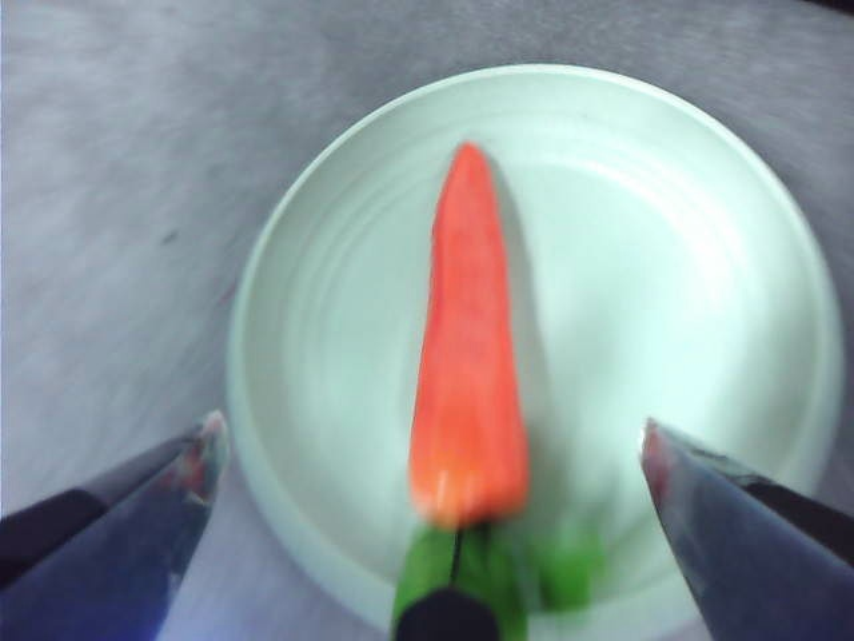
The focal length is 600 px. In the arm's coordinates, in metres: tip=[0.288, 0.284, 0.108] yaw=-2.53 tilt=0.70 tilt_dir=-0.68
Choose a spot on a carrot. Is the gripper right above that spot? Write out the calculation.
Carrot: pixel (467, 359)
Spot straight below the gripper: (473, 452)
Gap right in the picture ~ -0.002 m
Gap up in the picture ~ 0.028 m
Picture right, in the arm's axes = (cos(yaw), sin(yaw)) = (cos(-2.53), sin(-2.53)) = (-0.819, -0.574)
Picture up, in the arm's axes = (-sin(yaw), cos(yaw)) = (0.574, -0.819)
Move = gap right * picture right + gap up * picture up = -0.002 * (-0.819, -0.574) + 0.028 * (0.574, -0.819) = (0.018, -0.022) m
New position = tip + move = (0.288, 0.284) + (0.018, -0.022) = (0.306, 0.262) m
Distance to move = sqrt(0.018**2 + (-0.022)**2) = 0.028 m
Lined up (within 0.02 m)? 0.028 >= 0.02, so no
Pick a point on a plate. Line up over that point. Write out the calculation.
Plate: pixel (667, 267)
Spot straight below the gripper: (473, 452)
Gap right in the picture ~ 0.064 m
Gap up in the picture ~ 0.065 m
Picture right, in the arm's axes = (cos(yaw), sin(yaw)) = (cos(-2.53), sin(-2.53)) = (-0.819, -0.574)
Picture up, in the arm's axes = (-sin(yaw), cos(yaw)) = (0.574, -0.819)
Move = gap right * picture right + gap up * picture up = 0.064 * (-0.819, -0.574) + 0.065 * (0.574, -0.819) = (-0.015, -0.090) m
New position = tip + move = (0.288, 0.284) + (-0.015, -0.090) = (0.273, 0.194) m
Distance to move = sqrt((-0.015)**2 + (-0.090)**2) = 0.091 m
Lined up before the move (within 0.02 m)? 0.091 >= 0.02, so no
